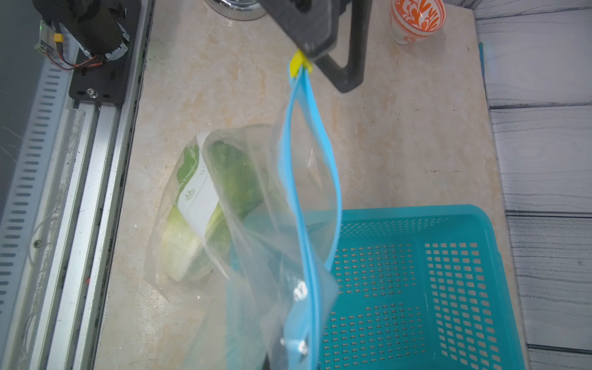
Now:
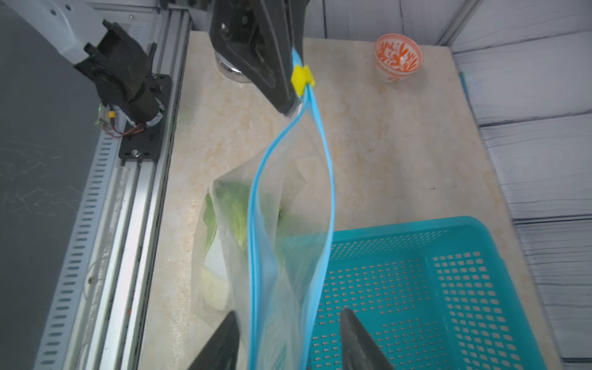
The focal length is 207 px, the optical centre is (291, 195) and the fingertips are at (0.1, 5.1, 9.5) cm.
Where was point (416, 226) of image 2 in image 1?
[416, 211]
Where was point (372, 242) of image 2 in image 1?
[367, 225]
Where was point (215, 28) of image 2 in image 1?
out of view
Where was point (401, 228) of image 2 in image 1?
[400, 212]
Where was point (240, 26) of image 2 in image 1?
out of view
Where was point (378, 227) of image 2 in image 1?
[375, 209]
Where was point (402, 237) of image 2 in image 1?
[399, 222]
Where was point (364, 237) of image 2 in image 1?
[359, 220]
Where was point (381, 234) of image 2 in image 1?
[378, 218]
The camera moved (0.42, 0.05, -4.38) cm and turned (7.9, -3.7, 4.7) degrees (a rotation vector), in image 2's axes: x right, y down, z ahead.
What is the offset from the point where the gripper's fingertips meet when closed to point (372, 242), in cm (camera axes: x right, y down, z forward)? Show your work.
Same point in image 1: (367, 225)
Lens distortion: small
With the camera's turn undone = (367, 225) rotated by (-7.9, 3.7, -4.7) degrees = (389, 249)
Parallax in x = 389 − 372 = 17 px
Pixels from centre = 389 − 291 = 98 px
Depth = (focal length × move right − pixels from centre × move ahead) ÷ parallax = (207 × 0.42 − 98 × (-4.38)) ÷ 17 = (86.94 − (-429.24)) ÷ 17 = 516.18 ÷ 17 = 30.4 cm
Right of the camera ≈ 11.8 cm
Down from the camera ≈ 6.4 cm
From the fingertips = (right, down, depth) − fingertips = (11.8, 6.4, 30.4) − (0.1, 5.1, 9.5) = (11.7, 1.3, 20.9) cm
If I closed now, would that point be between the fingertips? no
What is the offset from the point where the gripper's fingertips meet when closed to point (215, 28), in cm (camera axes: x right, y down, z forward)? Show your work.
Same point in image 1: out of view, so can't triangulate
Depth ≈ 14.2 cm
Right of the camera ≈ -5.3 cm
Down from the camera ≈ -10.7 cm
From the fingertips = (right, down, depth) − fingertips = (-5.3, -10.7, 14.2) − (0.1, 5.1, 9.5) = (-5.4, -15.8, 4.7) cm
If I closed now, would that point be between the fingertips? no
